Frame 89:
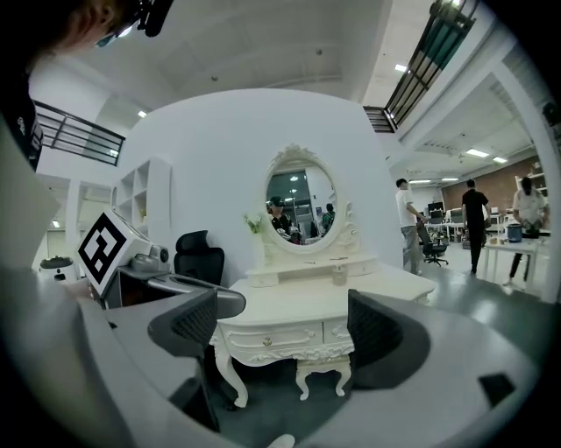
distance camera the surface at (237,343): 38.1 centimetres
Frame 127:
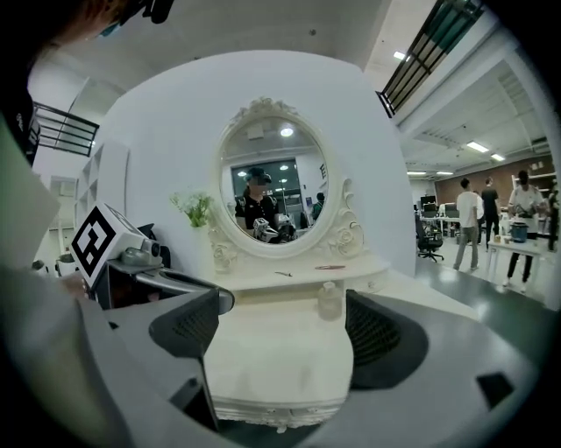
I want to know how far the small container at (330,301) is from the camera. 29.3 centimetres
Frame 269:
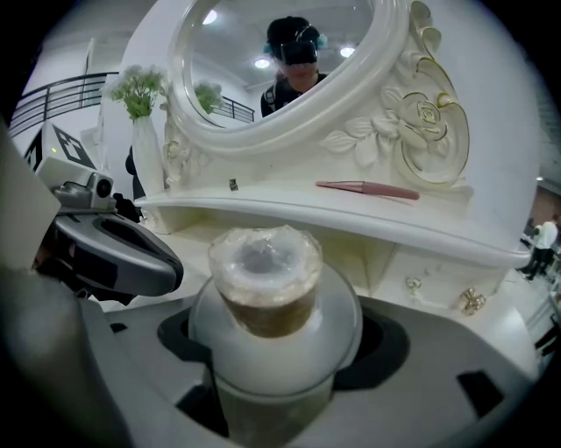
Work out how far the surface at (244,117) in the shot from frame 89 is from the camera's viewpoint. 89.9 centimetres
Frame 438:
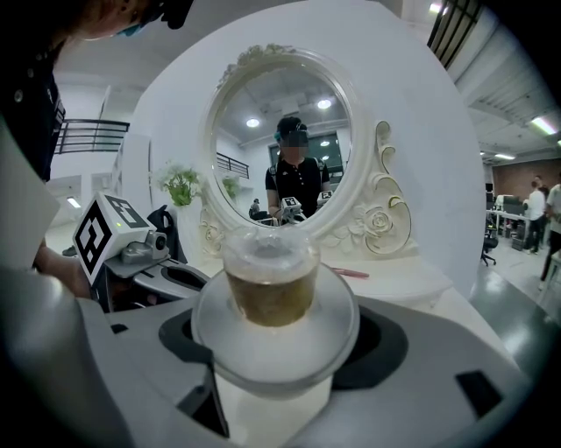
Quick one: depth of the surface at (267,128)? 355.7 centimetres
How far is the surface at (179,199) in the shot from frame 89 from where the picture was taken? 99.3 centimetres
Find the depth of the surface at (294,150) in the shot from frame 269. 17.7 centimetres
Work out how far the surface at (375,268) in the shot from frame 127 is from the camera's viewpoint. 35.8 centimetres
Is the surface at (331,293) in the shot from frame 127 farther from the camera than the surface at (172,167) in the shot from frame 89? nope
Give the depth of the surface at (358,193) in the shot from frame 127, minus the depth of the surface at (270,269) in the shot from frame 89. -20.8 centimetres
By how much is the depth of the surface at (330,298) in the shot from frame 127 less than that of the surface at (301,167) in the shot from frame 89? 53.0 centimetres
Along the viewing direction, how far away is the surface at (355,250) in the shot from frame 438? 28.8 centimetres
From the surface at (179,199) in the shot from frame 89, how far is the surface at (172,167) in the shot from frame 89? 38.9 centimetres
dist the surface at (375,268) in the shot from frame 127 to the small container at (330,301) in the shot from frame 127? 19.8 centimetres
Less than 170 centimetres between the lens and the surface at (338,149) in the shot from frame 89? yep
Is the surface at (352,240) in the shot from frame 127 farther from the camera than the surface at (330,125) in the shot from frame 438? nope
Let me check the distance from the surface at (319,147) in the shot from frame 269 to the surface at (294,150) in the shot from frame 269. 3.7 centimetres
